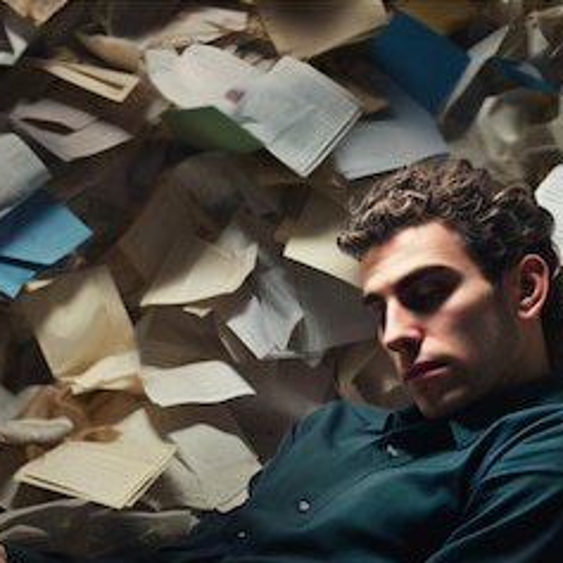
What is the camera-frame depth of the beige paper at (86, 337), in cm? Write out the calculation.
Edges: (63, 274), (117, 390)
Actual size parallel to the image plane ≈ 17.1 cm
Size in the image = sqrt((117 - 63)^2 + (390 - 274)^2) = 128 px
Focal length ≈ 1250 px
Distance = focal length * actual size / size in the image = 1250 * 17.1 / 128 = 167.0 cm
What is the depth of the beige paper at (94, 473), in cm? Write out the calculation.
Edges: (16, 472), (163, 472)
Actual size parallel to the image plane ≈ 17.8 cm
Size in the image = 163 - 16 = 147 px
Distance = focal length * actual size / size in the image = 1250 * 17.8 / 147 = 151.4 cm
